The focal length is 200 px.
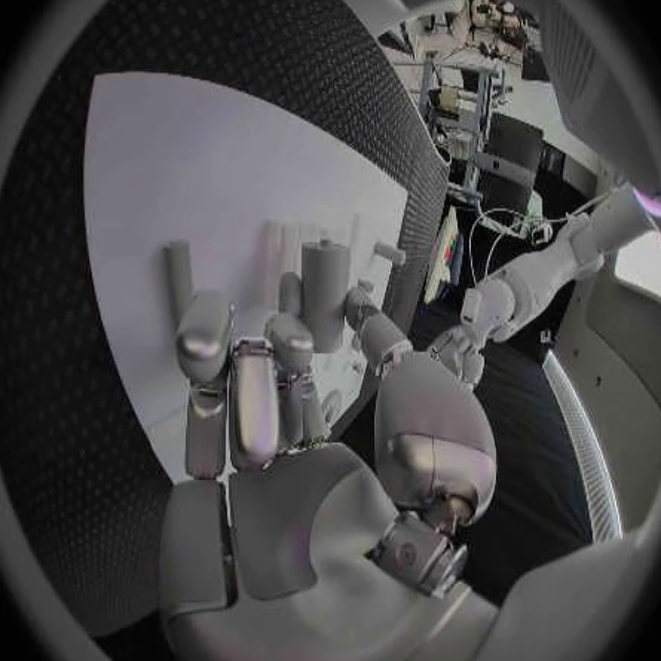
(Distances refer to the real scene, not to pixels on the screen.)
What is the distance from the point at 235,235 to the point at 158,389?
0.319 ft

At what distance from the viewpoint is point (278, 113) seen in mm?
100

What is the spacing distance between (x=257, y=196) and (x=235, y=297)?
0.187ft

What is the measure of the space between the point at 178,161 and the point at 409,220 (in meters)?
0.38

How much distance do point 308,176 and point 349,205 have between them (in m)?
0.07

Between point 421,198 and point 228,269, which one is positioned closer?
point 228,269

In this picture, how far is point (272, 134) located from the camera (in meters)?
0.10

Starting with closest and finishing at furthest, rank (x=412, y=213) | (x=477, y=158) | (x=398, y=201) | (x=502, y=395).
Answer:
(x=398, y=201) < (x=412, y=213) < (x=477, y=158) < (x=502, y=395)

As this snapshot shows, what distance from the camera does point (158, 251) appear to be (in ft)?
0.26

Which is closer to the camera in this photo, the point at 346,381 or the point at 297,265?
the point at 297,265

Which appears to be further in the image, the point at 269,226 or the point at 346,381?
the point at 346,381

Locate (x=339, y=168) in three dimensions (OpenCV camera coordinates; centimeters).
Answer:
(0.8, -12.0, 16.1)

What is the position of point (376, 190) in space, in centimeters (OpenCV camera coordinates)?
(5.7, -13.9, 22.1)

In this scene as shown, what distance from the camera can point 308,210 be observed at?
152mm

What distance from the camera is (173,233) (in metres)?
0.08

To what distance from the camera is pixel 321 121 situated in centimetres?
12.8

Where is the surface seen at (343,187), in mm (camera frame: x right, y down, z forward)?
(13, -111, 175)

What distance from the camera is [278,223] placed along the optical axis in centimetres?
13.5

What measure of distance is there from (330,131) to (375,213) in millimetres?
114

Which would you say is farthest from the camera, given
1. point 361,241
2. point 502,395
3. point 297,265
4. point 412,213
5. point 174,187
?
point 502,395

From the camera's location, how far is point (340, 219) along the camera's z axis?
0.19m

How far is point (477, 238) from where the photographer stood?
1841 mm

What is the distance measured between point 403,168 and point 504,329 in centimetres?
31.1
